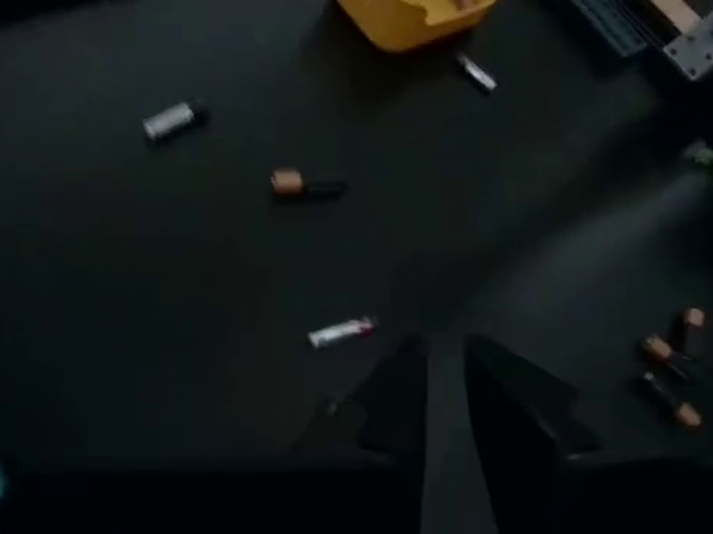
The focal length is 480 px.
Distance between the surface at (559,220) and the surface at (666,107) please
Approx. 24.7 centimetres
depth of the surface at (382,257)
Approx. 33.3 centimetres
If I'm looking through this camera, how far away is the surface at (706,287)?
Approx. 41.1 centimetres
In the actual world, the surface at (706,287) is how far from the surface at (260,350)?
Approx. 39.7 centimetres
